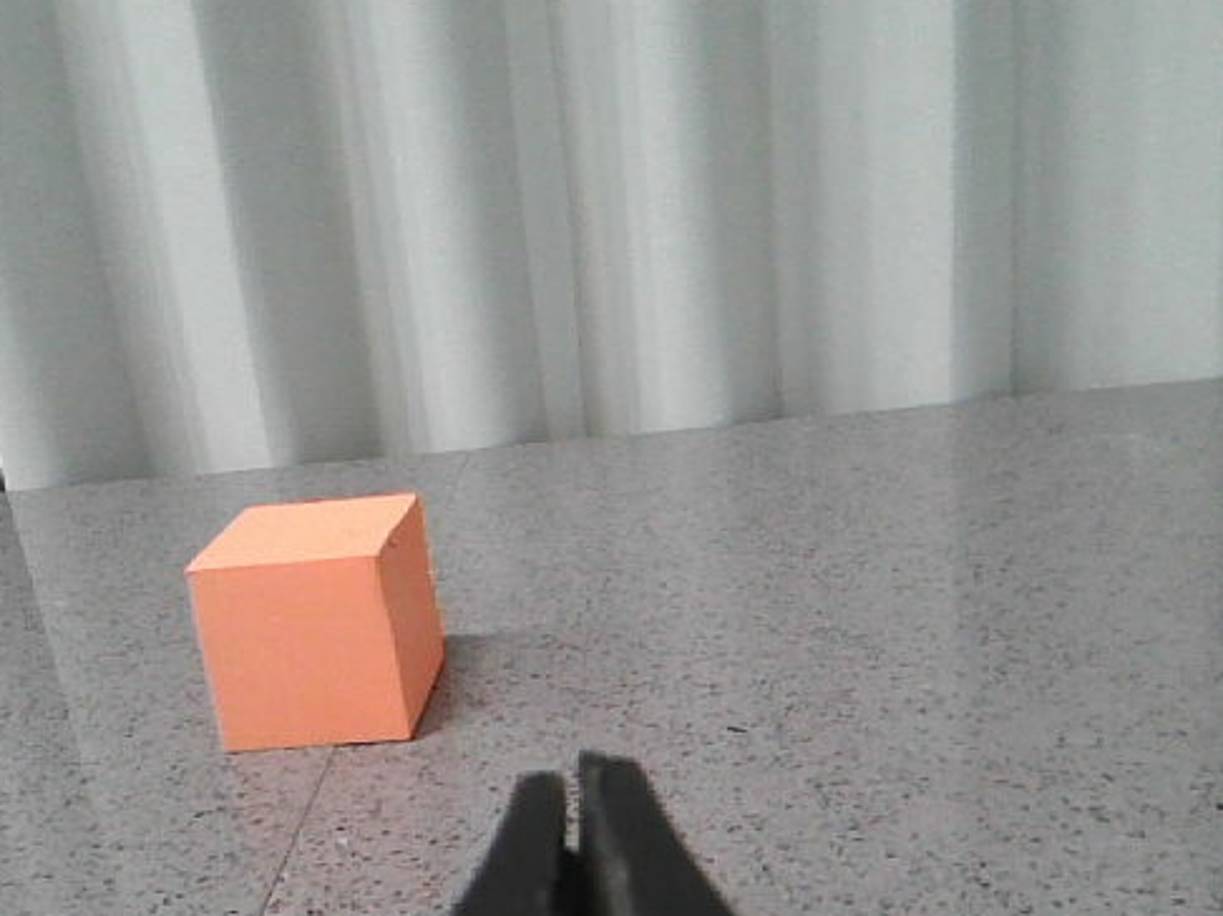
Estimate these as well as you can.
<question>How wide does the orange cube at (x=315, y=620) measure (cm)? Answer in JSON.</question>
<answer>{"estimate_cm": 8.1}</answer>
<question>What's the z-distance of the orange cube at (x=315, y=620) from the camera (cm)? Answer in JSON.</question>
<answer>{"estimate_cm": 37.3}</answer>
